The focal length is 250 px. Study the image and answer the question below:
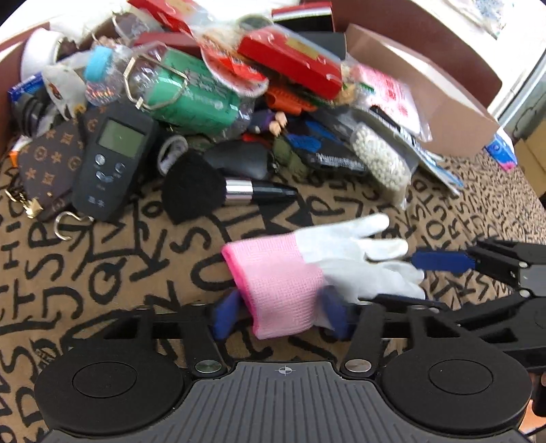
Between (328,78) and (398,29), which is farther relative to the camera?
(398,29)

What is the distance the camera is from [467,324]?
9.7 centimetres

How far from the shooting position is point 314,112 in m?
0.27

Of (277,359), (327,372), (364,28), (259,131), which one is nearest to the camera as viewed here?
(327,372)

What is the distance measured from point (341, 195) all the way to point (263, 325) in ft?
0.50

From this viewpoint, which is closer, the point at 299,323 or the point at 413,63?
the point at 299,323

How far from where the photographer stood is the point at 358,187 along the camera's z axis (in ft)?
0.86

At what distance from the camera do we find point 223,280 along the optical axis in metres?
0.17

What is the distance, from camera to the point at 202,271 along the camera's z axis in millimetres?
165

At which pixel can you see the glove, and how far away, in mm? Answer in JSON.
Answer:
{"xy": [317, 272], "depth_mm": 160}

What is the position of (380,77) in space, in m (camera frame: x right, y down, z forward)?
(0.123, -0.191, 0.260)

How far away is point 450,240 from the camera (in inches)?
10.48

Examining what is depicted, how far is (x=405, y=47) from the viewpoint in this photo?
0.42 m

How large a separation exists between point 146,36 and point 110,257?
0.21 m

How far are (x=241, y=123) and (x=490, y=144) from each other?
0.74 m

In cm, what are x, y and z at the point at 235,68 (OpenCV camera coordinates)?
(-3.4, -11.8, 15.7)

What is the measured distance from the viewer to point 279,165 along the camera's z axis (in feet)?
0.78

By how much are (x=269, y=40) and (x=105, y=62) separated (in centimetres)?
14.3
